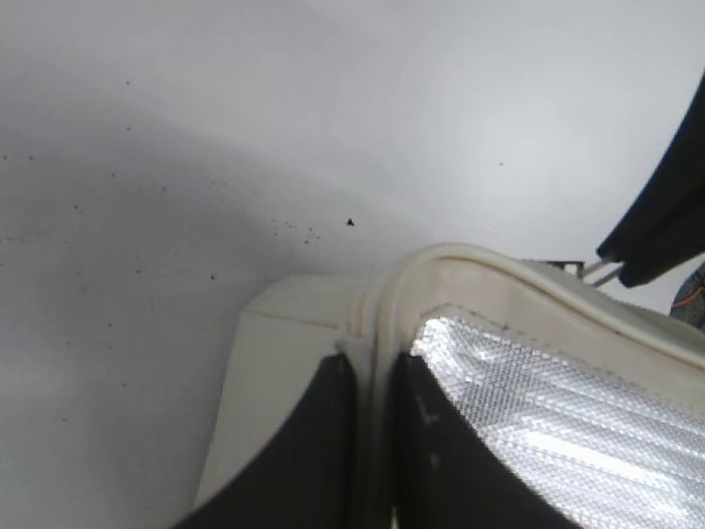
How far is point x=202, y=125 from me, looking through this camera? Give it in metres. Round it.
0.25 m
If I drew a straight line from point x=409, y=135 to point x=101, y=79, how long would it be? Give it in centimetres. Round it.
14 cm
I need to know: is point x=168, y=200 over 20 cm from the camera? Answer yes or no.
Yes
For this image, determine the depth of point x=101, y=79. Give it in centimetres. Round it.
24 cm
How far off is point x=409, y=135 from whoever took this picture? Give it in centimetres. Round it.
28 cm
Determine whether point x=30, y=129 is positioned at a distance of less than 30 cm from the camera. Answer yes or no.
Yes
